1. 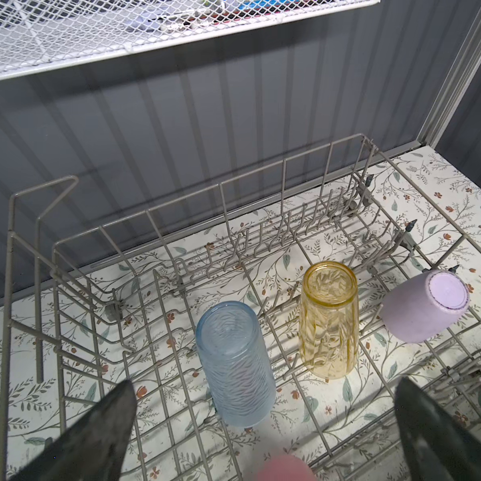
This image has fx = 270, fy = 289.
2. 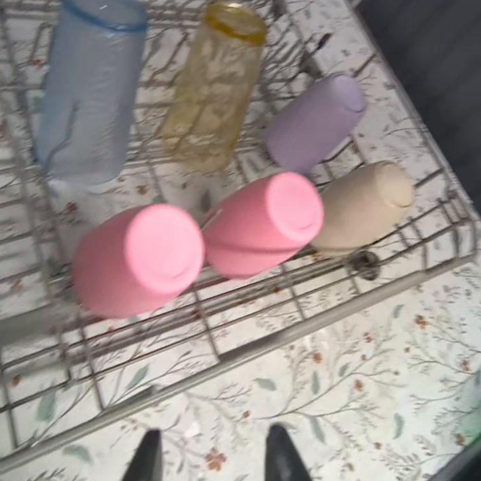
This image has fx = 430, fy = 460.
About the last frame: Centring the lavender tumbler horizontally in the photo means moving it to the left.
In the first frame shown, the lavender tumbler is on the right.
